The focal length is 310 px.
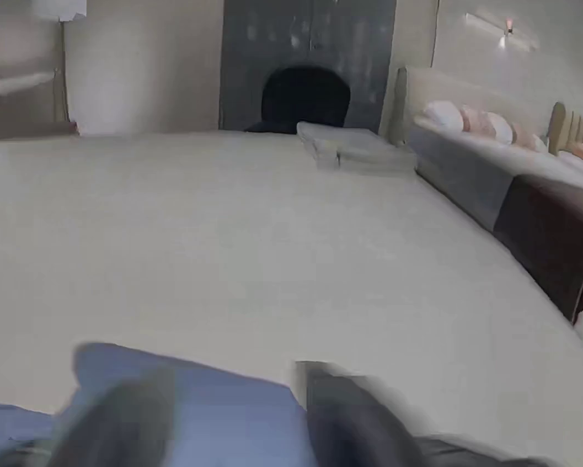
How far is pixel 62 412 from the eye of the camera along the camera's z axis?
0.187 m

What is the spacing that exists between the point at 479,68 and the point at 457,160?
1544 mm

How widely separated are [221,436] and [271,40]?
2659mm

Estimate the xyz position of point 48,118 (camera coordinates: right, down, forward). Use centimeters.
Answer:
(-186.1, -90.9, 183.2)

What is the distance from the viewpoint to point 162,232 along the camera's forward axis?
448mm

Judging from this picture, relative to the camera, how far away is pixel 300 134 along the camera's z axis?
1.069 metres

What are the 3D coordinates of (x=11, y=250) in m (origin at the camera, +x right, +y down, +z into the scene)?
(-0.420, 0.028, 0.344)

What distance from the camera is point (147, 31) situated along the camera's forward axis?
1970 mm

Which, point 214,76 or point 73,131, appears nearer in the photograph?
point 73,131

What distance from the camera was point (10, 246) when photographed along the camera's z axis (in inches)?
13.76

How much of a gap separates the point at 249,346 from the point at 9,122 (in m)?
2.234

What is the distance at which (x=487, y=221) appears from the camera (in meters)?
1.585

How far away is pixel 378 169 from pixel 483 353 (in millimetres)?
609

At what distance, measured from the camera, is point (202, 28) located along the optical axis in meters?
2.066

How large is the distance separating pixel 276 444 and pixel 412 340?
0.215 m

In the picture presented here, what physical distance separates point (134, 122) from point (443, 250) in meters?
2.593

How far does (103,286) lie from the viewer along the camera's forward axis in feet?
1.077

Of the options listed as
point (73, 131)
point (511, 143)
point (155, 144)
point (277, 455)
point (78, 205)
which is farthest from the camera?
point (511, 143)

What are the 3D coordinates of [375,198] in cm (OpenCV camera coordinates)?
(18.6, -7.5, 67.3)

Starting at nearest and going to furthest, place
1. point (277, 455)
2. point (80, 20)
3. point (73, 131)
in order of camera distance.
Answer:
point (277, 455) → point (73, 131) → point (80, 20)

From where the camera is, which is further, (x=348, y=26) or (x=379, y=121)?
(x=379, y=121)

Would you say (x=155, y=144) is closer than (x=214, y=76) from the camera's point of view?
Yes

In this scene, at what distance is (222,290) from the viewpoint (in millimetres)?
362
